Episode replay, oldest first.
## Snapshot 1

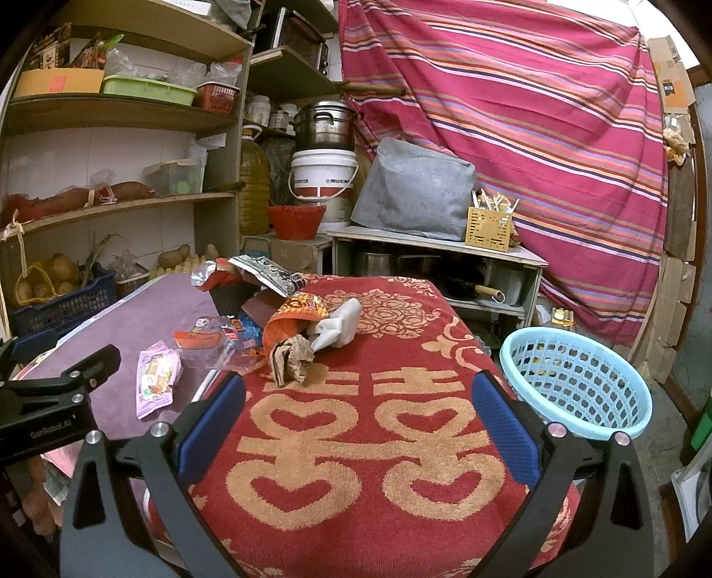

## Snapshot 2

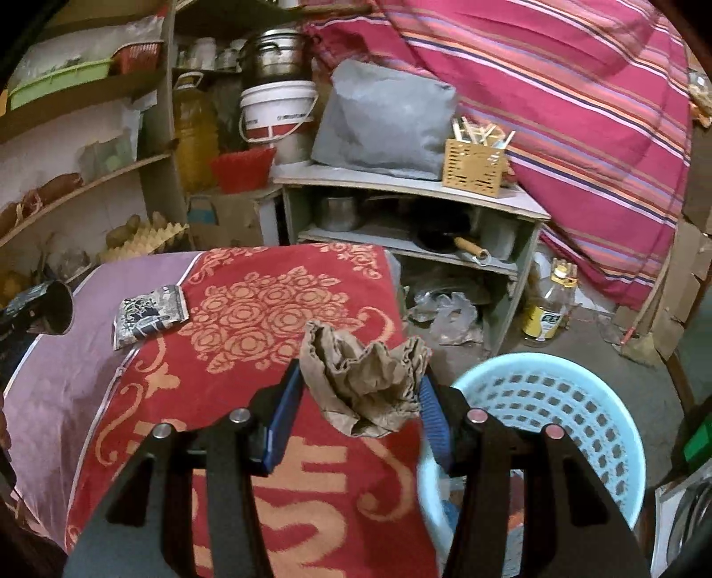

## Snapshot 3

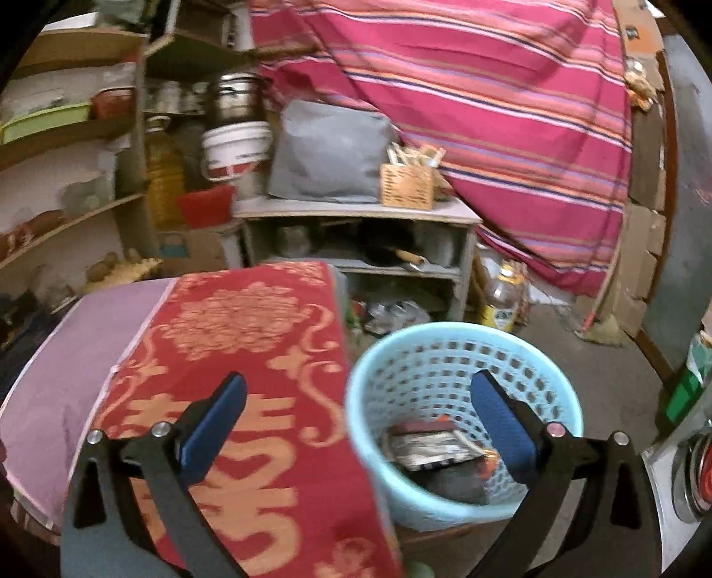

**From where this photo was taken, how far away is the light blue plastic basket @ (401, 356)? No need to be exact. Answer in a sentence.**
The depth is 0.33 m.

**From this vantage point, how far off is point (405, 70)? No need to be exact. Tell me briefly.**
Depth: 0.79 m.

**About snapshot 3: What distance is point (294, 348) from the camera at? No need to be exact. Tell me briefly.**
Close to 0.33 m.

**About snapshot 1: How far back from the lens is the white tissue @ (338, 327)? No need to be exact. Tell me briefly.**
0.30 m from the camera.

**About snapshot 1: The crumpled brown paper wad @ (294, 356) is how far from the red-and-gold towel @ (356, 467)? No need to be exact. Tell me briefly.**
Best guess: 0.12 m.

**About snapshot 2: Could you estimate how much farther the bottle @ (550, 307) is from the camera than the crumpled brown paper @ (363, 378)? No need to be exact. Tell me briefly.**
By about 0.73 m.

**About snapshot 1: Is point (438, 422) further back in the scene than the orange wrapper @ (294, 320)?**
no

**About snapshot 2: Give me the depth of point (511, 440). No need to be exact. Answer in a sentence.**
The depth is 0.06 m.

